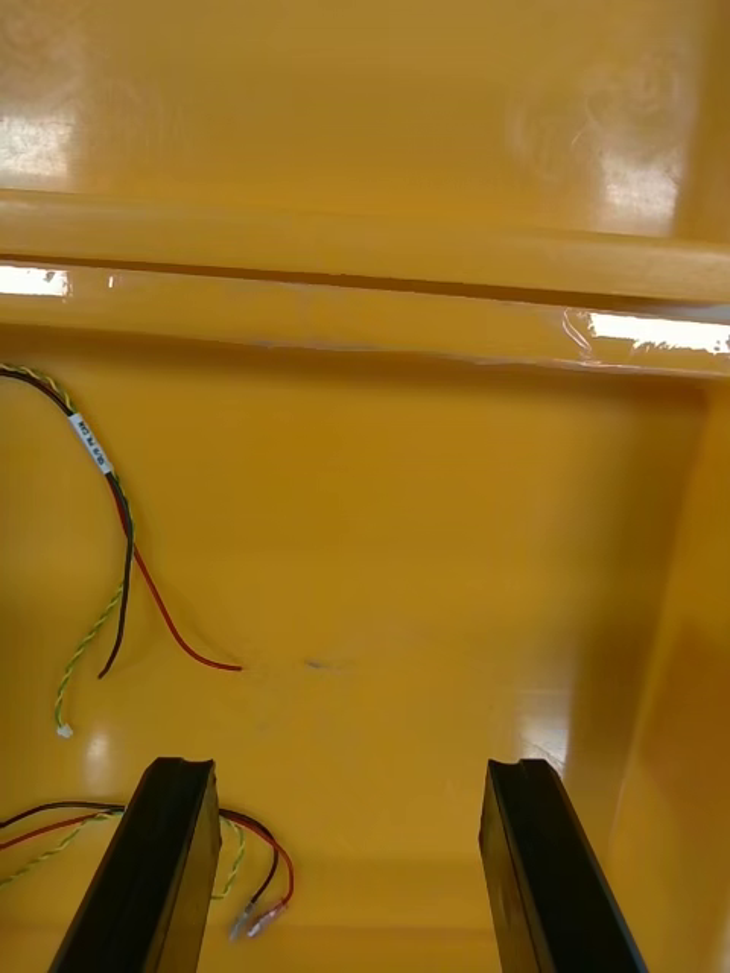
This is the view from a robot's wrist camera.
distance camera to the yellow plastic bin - 6.2 in
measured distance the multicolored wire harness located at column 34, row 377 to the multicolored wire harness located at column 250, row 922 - 10.2 in
